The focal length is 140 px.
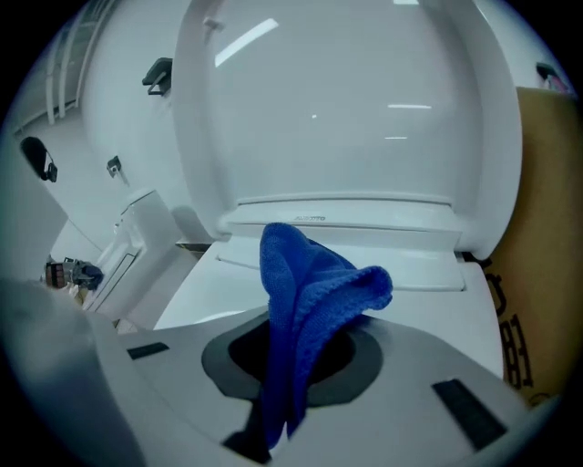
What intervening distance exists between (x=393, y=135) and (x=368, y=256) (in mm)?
132

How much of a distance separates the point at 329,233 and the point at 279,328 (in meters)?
0.111

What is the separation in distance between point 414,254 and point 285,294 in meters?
0.141

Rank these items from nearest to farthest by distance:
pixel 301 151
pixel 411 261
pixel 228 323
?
pixel 228 323 → pixel 411 261 → pixel 301 151

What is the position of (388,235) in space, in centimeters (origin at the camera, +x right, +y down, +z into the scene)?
(9.9, 0.1, 12.8)

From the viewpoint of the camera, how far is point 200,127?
6.36 inches

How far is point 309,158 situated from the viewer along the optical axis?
0.499 ft

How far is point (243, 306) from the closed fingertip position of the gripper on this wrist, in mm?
63

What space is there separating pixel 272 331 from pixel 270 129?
20.8 centimetres

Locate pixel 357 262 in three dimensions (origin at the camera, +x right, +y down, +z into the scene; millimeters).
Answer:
(67, 29, 136)

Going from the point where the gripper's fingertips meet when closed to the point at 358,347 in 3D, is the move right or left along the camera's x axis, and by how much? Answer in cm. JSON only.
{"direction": "right", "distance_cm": 3.6}

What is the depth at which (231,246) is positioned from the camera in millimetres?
204

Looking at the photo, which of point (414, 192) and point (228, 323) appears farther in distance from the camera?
point (414, 192)

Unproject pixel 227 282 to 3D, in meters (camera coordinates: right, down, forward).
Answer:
(-0.086, 0.062, 0.162)

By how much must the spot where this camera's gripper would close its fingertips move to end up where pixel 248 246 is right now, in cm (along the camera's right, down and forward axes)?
(-6.0, -3.5, 8.9)

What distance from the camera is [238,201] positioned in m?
0.224

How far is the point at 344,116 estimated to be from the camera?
0.375 ft

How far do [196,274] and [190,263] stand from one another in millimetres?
796

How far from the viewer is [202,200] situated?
19.7 cm

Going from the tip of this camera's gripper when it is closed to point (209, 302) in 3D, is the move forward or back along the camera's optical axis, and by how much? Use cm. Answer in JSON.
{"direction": "forward", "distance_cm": 4.0}

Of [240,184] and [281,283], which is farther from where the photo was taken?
[240,184]

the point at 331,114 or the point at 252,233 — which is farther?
the point at 252,233

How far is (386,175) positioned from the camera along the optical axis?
0.128 meters

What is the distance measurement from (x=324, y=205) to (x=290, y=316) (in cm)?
13.0

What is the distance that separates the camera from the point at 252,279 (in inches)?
6.19

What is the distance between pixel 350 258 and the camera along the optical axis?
0.463ft

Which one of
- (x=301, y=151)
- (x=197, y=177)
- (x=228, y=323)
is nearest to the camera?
(x=228, y=323)
